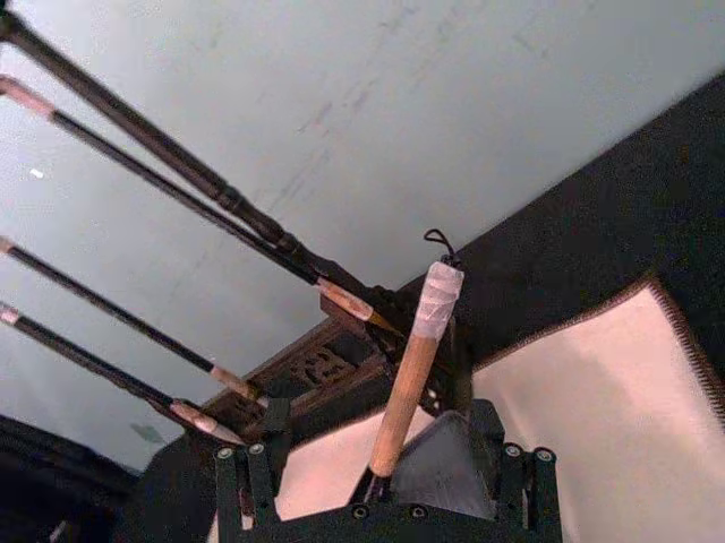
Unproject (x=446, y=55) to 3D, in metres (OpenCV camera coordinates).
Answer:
(0.064, -0.158, 0.325)

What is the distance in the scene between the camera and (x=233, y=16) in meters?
0.328

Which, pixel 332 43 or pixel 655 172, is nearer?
pixel 655 172

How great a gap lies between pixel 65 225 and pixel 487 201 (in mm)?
461

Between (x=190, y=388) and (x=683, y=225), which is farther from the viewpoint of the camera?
(x=190, y=388)

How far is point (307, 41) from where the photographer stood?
0.332 metres

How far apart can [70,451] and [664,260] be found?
3.563 ft

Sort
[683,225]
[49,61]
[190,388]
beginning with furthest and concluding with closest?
[190,388] → [683,225] → [49,61]

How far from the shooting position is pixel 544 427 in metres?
0.244

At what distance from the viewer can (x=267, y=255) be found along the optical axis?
0.806 ft

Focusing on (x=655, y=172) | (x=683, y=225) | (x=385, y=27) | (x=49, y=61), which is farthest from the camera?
(x=385, y=27)

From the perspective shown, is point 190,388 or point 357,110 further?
point 190,388

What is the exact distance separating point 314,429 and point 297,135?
276mm

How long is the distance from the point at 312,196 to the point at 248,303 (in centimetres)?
18.9

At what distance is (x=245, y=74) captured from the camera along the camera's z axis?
356 mm

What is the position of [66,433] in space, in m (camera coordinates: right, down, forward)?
(-0.596, 0.329, 0.896)

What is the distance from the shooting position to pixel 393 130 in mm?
370

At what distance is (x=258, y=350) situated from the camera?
0.607m

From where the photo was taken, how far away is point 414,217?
0.423 meters

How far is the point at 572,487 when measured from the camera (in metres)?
0.214

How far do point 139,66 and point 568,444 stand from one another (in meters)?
0.411

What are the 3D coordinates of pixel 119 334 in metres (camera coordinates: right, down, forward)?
(-0.343, 0.089, 0.632)

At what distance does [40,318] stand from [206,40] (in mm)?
512
